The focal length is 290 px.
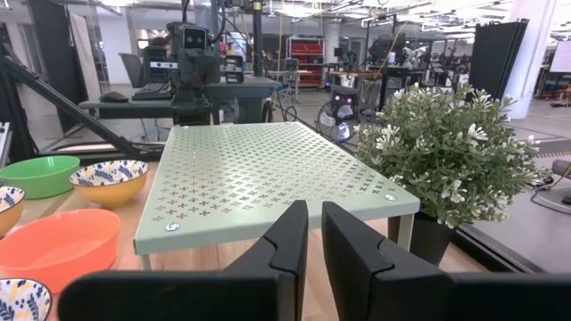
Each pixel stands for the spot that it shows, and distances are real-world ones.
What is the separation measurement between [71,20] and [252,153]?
4337 millimetres

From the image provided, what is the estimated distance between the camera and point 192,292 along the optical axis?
0.035 metres

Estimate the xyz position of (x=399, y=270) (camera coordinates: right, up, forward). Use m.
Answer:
(0.023, -0.022, 0.058)

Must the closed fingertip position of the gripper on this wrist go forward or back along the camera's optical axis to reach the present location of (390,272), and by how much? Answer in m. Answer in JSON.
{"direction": "back", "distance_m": 0.052}

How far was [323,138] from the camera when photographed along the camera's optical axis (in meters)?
0.413

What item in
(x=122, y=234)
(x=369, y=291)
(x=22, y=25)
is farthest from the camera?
(x=22, y=25)

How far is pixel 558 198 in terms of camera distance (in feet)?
5.298

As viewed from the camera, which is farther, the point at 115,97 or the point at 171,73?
the point at 115,97

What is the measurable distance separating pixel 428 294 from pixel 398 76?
408.2cm

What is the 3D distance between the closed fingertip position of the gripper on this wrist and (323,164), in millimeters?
204

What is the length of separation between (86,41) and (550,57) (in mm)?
5837

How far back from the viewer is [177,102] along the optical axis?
678mm

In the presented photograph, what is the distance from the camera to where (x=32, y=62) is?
329.8cm

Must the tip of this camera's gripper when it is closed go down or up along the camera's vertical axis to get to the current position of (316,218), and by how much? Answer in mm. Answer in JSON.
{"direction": "down", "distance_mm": 22}

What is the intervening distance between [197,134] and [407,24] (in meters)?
4.074

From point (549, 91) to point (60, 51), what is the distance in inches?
252.05

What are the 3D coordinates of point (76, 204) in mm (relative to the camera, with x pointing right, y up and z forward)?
(-363, -73, 491)

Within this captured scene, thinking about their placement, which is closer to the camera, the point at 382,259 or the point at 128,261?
the point at 382,259

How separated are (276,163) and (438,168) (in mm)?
160

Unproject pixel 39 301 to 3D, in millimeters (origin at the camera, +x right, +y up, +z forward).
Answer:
(-211, -119, 243)

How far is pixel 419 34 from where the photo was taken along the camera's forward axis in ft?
12.315

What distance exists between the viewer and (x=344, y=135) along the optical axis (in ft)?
11.122

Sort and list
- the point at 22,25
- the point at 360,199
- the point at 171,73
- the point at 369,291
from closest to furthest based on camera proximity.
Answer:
the point at 369,291, the point at 360,199, the point at 171,73, the point at 22,25

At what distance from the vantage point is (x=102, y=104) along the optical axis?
1.194 metres

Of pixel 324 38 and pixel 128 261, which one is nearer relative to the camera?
pixel 128 261

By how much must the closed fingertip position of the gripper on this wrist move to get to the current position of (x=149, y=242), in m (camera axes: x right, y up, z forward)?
(-0.097, -0.032, 0.071)

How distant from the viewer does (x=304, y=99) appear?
397.5 centimetres
